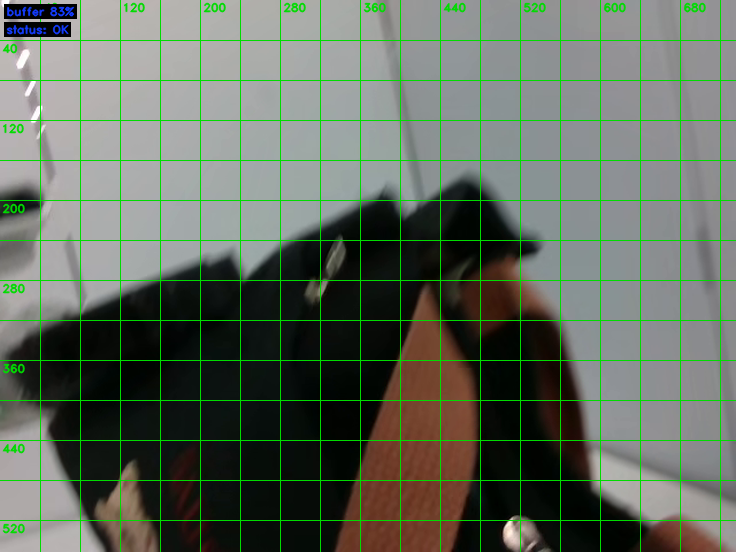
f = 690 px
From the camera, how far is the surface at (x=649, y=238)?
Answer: 53.8 cm from the camera.
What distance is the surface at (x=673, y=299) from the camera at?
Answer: The camera is 53.6 cm from the surface at (x=673, y=299).
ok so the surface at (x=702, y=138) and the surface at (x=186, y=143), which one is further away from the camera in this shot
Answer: Probably the surface at (x=186, y=143).
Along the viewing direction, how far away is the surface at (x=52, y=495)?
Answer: Approximately 70.4 cm.
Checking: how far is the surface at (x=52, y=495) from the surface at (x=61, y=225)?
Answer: Looks like 27.0 cm.
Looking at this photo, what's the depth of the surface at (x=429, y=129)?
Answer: Looks like 77.6 cm.
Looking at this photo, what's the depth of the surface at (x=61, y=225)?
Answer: Close to 70.0 cm.
